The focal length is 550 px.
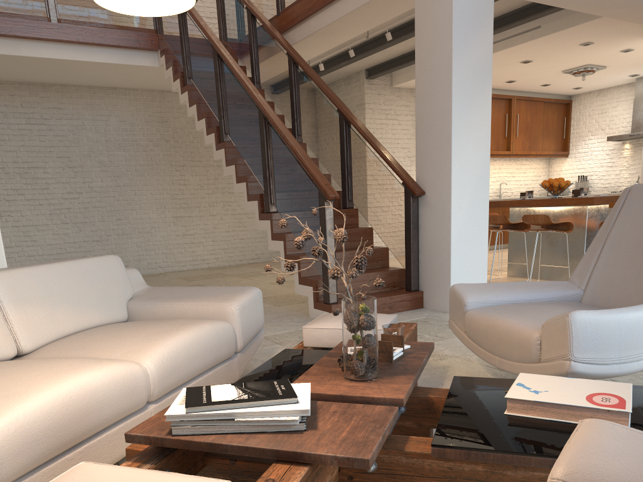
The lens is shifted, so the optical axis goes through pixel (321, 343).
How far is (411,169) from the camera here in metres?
9.59

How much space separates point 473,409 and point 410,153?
341 inches

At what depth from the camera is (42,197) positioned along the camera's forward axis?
8.10 meters

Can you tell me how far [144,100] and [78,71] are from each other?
4.41ft

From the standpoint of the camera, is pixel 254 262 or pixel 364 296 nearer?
pixel 364 296

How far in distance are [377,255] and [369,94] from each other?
188 inches

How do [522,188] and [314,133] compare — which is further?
[522,188]

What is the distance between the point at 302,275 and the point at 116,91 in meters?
5.57

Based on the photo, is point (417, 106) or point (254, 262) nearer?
point (417, 106)

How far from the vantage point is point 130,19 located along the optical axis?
7002mm

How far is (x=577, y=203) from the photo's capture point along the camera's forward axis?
540 centimetres

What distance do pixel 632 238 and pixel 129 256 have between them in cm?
783

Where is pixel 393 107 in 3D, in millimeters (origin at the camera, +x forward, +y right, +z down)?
(9152, 1202, -3947)

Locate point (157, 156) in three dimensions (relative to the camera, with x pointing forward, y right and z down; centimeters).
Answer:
(884, -264, -301)

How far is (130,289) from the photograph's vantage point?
320 centimetres

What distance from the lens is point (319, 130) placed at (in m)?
5.96

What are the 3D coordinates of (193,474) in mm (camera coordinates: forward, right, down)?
(1676, -391, 404)

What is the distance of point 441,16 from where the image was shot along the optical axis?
431cm

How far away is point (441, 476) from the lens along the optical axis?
1485mm

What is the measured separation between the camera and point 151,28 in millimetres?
7141

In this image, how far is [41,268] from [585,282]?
2.75 metres

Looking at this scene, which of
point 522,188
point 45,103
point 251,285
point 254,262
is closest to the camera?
point 251,285

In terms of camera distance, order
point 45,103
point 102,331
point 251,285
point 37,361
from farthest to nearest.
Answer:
point 45,103, point 251,285, point 102,331, point 37,361
